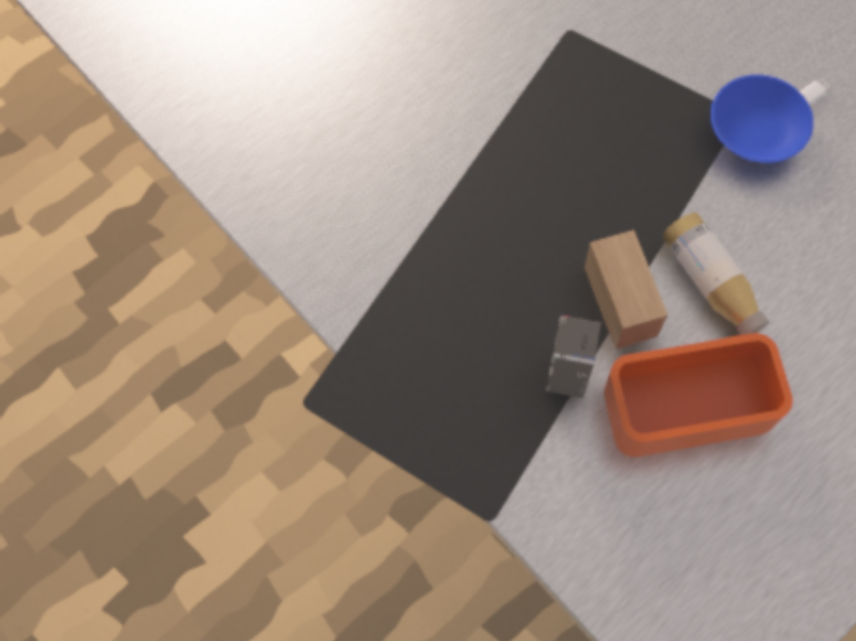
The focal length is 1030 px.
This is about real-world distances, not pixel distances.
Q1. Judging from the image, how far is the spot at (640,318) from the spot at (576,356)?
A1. 10 centimeters

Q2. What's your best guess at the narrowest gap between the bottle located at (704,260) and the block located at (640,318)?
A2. 4 centimeters

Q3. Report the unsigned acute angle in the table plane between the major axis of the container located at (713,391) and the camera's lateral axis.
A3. 9°

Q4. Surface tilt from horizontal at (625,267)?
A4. 0°

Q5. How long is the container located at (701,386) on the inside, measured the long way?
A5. 15 centimeters

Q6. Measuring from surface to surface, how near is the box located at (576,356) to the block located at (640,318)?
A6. 3 centimeters

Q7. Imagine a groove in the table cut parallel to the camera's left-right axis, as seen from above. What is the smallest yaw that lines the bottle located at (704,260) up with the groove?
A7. 61°

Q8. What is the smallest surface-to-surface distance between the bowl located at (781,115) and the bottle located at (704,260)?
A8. 8 centimeters

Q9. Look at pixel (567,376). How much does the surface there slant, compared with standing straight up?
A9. 0°

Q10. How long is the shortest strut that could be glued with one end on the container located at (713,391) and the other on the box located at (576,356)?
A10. 2 centimeters

